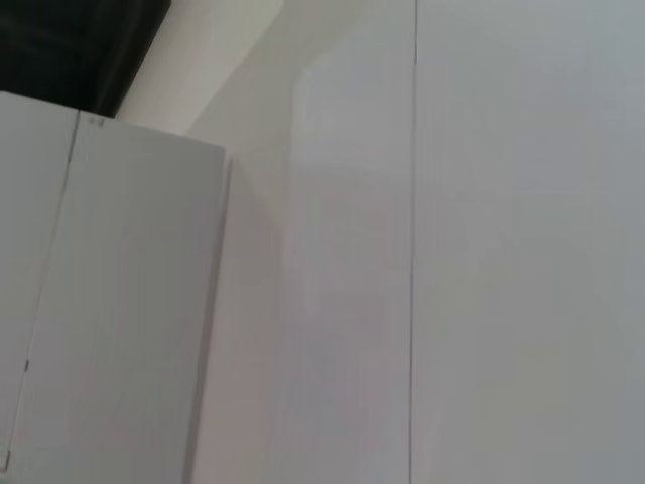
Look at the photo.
Who's closer to the camera, the point at <511, 56> or the point at <23, 240>?
Answer:
the point at <511, 56>
how far away is the white cabinet @ <100, 303> from the camera in this shot
Answer:
1.36 metres
Could you estimate how far the point at <376, 337> is from the camera?
Answer:
0.80 metres
Which one is more distant from the lens: the point at <223, 244> or the point at <214, 468>?
Answer:
the point at <223, 244>
Next: the point at <270, 248> or the point at <172, 347>, which is closer to the camera?
Answer:
the point at <270, 248>
Now find how far the point at <270, 248> is from the white cabinet @ <100, 303>.
Answer:
0.45 metres
From the point at <23, 240>, how far is the point at <172, 347>?
Answer:
0.39 metres
